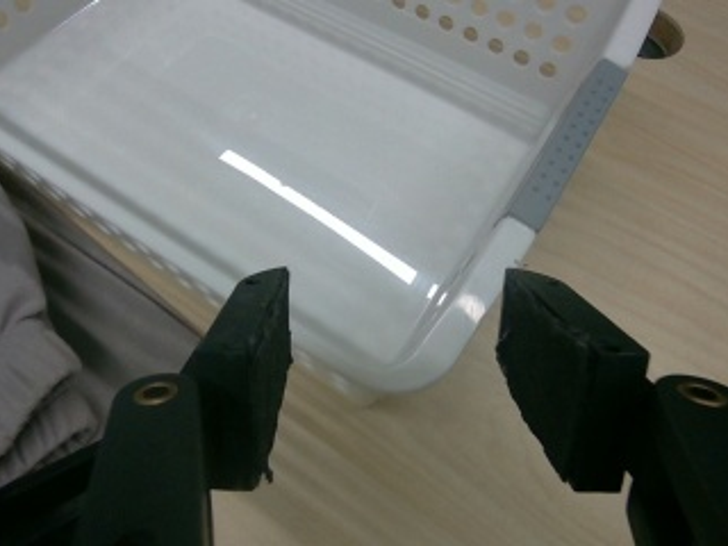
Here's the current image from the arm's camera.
* **the spot at <622, 240> range from camera (centimeters):** 24.1
* **the spot at <433, 71> depth from viewpoint (centimeters):** 28.1
* **shallower of the basket seen at <563, 126> and the spot at <451, 258>:** basket seen at <563, 126>
* **nearest to cam (the spot at <21, 235>|the spot at <203, 121>):** spot at <21, 235>
* **depth reading for the spot at <497, 278> (centimeters):** 13.7
* **measured depth of the spot at <408, 417> (centimeters):** 20.0
